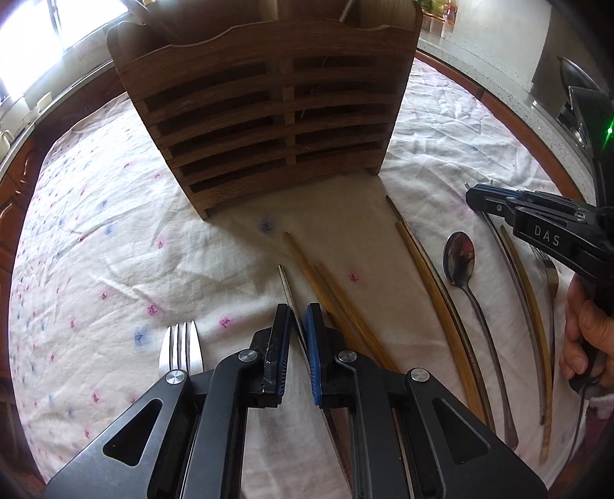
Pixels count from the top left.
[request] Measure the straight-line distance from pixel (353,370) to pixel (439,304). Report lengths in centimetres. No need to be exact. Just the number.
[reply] 9
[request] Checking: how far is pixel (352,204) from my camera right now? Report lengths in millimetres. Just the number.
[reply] 158
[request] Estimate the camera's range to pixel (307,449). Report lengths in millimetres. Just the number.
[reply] 91
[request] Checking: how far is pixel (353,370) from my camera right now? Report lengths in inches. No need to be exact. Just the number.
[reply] 3
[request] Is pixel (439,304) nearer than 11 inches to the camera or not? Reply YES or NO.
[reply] YES
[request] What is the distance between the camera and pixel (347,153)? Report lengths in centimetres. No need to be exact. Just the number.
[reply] 15
